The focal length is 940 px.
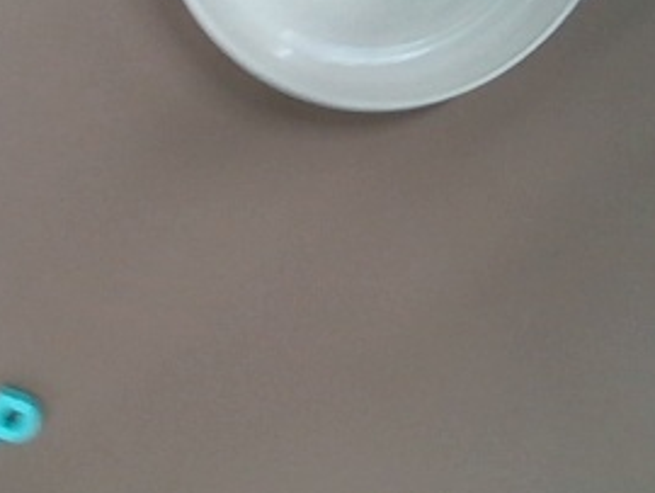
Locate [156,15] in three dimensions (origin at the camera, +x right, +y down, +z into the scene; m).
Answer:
(-0.074, -0.101, 0.399)

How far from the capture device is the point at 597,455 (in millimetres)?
537

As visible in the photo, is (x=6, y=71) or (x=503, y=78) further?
(x=503, y=78)

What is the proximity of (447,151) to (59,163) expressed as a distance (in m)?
0.181

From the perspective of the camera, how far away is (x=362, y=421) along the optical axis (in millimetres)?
497

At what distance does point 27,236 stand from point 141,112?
0.079 m

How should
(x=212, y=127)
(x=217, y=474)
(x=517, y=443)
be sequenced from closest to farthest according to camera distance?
(x=212, y=127) < (x=217, y=474) < (x=517, y=443)

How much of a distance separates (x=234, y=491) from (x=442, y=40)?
25.1 cm

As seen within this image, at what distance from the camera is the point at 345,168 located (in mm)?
445

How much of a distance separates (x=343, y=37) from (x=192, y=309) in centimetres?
14.7

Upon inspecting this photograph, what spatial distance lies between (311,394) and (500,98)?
0.172 m

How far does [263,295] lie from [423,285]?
0.261 ft

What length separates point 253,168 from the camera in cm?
43.4

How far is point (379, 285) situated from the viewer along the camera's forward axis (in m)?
0.471

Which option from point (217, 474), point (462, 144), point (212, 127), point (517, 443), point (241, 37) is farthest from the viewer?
point (517, 443)

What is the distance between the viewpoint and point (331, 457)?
501mm

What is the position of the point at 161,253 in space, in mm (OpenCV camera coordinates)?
(-79, 3, 439)

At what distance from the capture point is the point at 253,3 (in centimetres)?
39.5

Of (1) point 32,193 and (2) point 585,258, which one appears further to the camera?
(2) point 585,258

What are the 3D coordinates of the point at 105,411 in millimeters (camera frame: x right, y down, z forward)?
(-110, 82, 462)

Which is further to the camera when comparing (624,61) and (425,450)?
(425,450)

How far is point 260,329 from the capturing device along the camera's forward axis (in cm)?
46.5

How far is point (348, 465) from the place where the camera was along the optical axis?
50.4 cm
